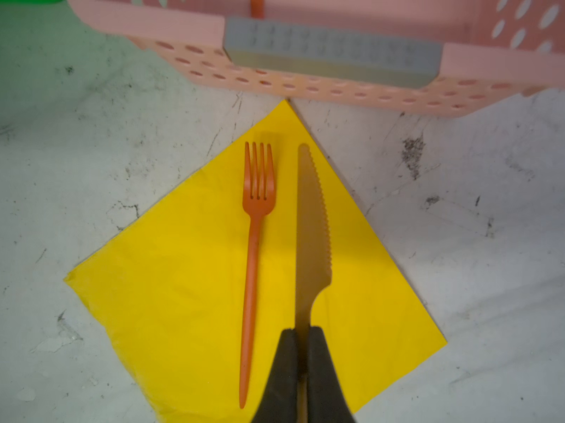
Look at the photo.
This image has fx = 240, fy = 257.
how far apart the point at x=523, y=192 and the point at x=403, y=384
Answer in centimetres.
15.2 cm

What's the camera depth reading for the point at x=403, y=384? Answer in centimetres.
16.8 cm

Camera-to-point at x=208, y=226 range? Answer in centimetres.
17.7 cm

